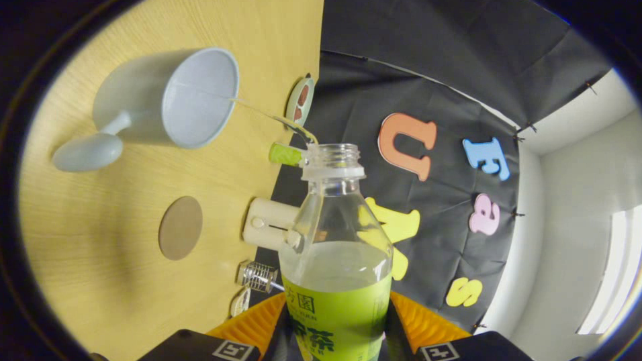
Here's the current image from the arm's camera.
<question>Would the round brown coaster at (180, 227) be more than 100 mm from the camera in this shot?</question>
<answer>yep</answer>
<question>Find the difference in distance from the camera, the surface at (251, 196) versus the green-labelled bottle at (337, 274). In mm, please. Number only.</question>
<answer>585</answer>
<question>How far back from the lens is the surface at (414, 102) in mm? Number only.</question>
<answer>918</answer>
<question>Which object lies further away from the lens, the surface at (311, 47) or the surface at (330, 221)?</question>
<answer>surface at (311, 47)</answer>
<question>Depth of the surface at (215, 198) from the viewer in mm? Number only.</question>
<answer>433</answer>
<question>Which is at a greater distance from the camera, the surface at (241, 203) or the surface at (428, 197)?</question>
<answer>surface at (428, 197)</answer>
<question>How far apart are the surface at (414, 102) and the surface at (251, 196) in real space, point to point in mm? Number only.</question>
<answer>867</answer>
